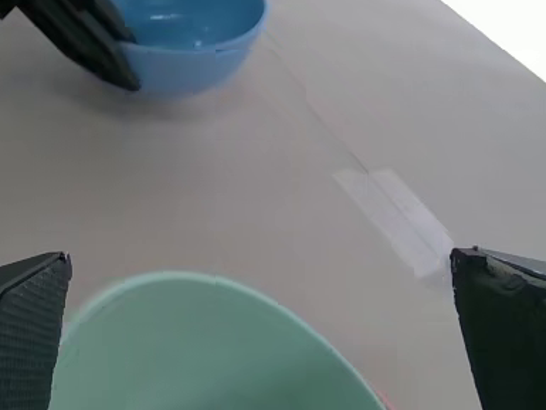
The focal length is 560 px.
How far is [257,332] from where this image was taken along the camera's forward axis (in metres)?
0.206

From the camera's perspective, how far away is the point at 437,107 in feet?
1.759

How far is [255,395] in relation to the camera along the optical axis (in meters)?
0.212

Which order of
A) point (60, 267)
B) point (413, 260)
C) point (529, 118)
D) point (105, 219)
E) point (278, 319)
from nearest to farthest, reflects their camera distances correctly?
1. point (60, 267)
2. point (278, 319)
3. point (105, 219)
4. point (413, 260)
5. point (529, 118)

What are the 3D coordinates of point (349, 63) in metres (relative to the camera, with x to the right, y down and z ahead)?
(0.070, -0.132, 0.531)

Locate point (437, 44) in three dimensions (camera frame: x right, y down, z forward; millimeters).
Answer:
(185, -182, 658)

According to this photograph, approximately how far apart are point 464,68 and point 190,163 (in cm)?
42.4

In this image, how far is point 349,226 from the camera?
356 mm

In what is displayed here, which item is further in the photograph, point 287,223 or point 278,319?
point 287,223

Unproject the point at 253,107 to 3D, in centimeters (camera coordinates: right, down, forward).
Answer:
(-1.5, -7.1, 40.5)

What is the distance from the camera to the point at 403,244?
1.199 ft

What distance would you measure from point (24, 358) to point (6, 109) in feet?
0.838

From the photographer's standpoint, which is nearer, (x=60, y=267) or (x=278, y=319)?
(x=60, y=267)

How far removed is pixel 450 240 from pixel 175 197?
0.195 metres

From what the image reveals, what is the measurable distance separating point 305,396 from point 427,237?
198mm

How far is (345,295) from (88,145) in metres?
0.163

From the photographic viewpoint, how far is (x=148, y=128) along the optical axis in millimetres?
332

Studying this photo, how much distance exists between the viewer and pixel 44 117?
0.988 ft

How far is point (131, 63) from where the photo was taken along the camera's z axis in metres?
0.308

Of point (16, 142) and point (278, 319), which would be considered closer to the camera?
point (278, 319)

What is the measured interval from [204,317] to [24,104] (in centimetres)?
18.3

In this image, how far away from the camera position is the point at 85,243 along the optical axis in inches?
10.05

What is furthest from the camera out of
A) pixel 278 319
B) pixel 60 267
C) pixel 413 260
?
pixel 413 260
